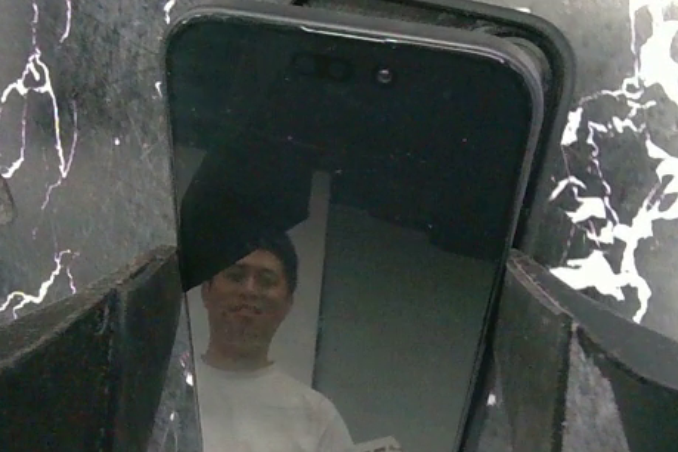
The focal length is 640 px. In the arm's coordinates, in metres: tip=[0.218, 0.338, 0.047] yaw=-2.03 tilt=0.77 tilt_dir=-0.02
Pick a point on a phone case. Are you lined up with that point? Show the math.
Phone case: pixel (381, 2)
Going straight down, the gripper lands at: (333, 262)
Error right in the picture ≈ 0.001 m
Error up in the picture ≈ 0.061 m
Picture right, in the arm's axes = (cos(yaw), sin(yaw)) = (cos(-2.03), sin(-2.03)) = (-0.443, -0.896)
Picture up, in the arm's axes = (-sin(yaw), cos(yaw)) = (0.896, -0.443)
Move = error right * picture right + error up * picture up = 0.001 * (-0.443, -0.896) + 0.061 * (0.896, -0.443) = (0.054, -0.028) m
Target = tip + move = (0.218, 0.338) + (0.054, -0.028) = (0.272, 0.310) m
Length of the move = sqrt(0.054^2 + (-0.028)^2) = 0.061 m
Lined up (within 0.02 m)? 0.061 >= 0.02, so no
